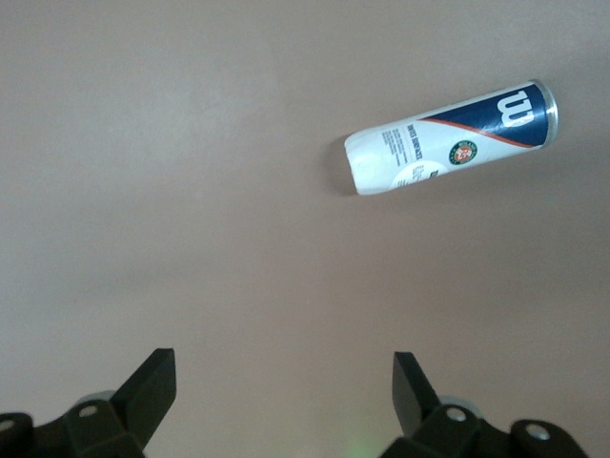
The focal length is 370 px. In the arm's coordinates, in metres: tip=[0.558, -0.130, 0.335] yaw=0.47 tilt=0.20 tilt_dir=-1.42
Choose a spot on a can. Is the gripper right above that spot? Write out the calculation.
Can: pixel (511, 121)
Going straight down, the gripper lands at: (316, 209)
Gap right in the image ≈ 0.205 m
Gap up in the image ≈ 0.107 m
Image right, in the arm's axes = (cos(yaw), sin(yaw)) = (cos(0.47), sin(0.47)) = (0.892, 0.453)
Image up, in the arm's axes = (-sin(yaw), cos(yaw)) = (-0.453, 0.892)
Move = gap right × image right + gap up × image up = 0.205 × (0.892, 0.453) + 0.107 × (-0.453, 0.892) = (0.134, 0.188) m
New position = tip + move = (0.558, -0.130) + (0.134, 0.188) = (0.692, 0.058) m
Length of the move = √(0.134² + 0.188²) = 0.231 m
Lined up (within 0.02 m)? 0.231 ≥ 0.02, so no
